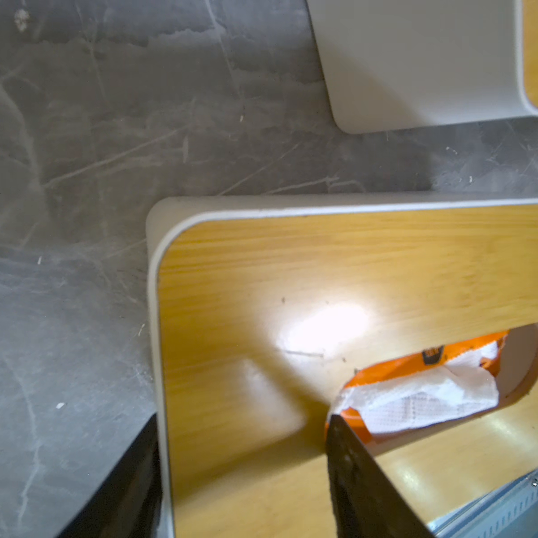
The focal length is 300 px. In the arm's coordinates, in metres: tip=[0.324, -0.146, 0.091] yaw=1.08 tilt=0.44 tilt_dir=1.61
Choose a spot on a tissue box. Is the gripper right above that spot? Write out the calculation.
Tissue box: at (322, 260)
Where the gripper would land: (242, 430)
Gap right in the image ~ 0.019 m
Gap up in the image ~ 0.052 m
Image right, in the arm's axes = (cos(yaw), sin(yaw)) = (cos(1.08), sin(1.08)) = (0.471, 0.882)
Image up, in the arm's axes = (-sin(yaw), cos(yaw)) = (-0.882, 0.471)
Move = gap right * image right + gap up * image up = 0.019 * (0.471, 0.882) + 0.052 * (-0.882, 0.471) = (-0.037, 0.041) m
New position = tip + move = (0.324, -0.146) + (-0.037, 0.041) = (0.287, -0.105) m
Length of the move = sqrt((-0.037)**2 + 0.041**2) = 0.055 m
Lined up (within 0.02 m)? 0.055 >= 0.02, so no
